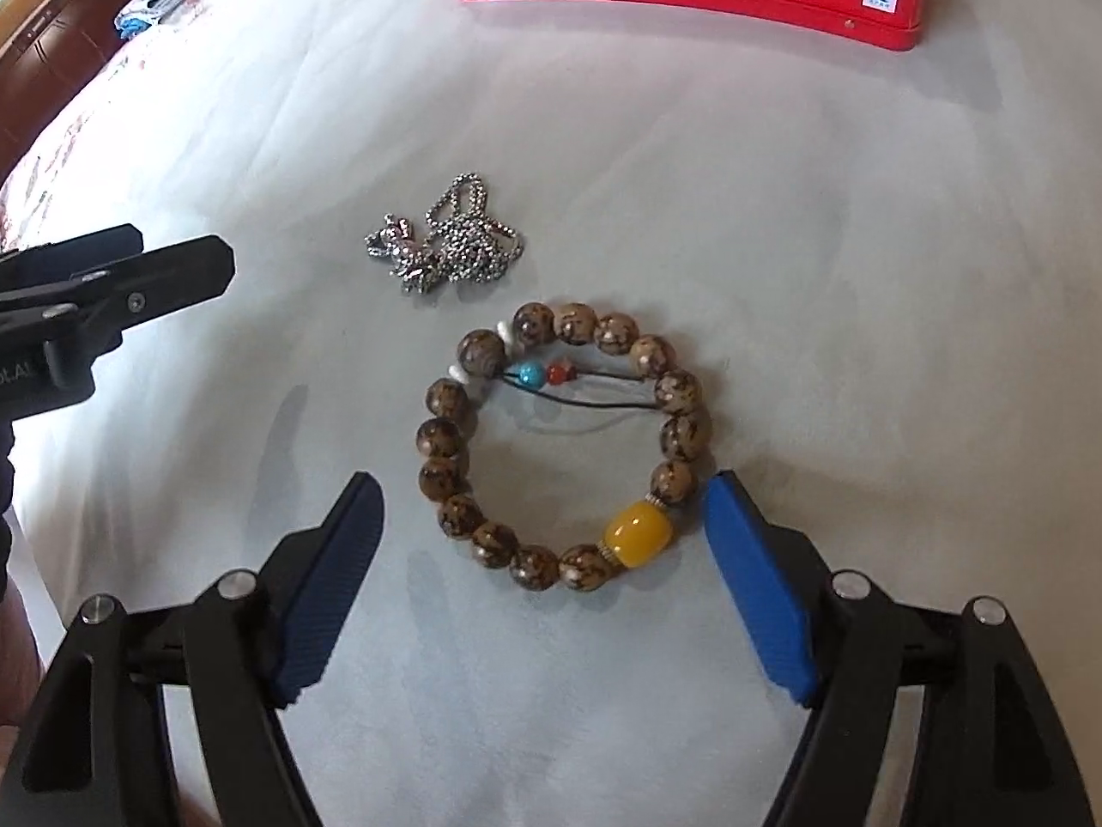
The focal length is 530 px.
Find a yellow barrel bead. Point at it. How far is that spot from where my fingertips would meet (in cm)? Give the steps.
Where the fingertips would meet: at (548, 494), depth ≈ 12.9 cm
Yellow barrel bead: at (635, 535), depth ≈ 11.1 cm
Forward = object depth - fingertip depth = 11.1 - 12.9 = -1.8 cm
Right of the fingertips ≈ 1.9 cm
Down from the fingertips ≈ 0.5 cm
Straight-line distance = √(forward² + right² + down²) = √((-1.8)² + 1.9² + 0.5²) = 2.7 cm
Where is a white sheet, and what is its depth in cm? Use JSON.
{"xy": [886, 344], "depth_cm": 12.4}
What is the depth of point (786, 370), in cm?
12.8
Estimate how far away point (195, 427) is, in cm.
16.4
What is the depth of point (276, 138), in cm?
22.8
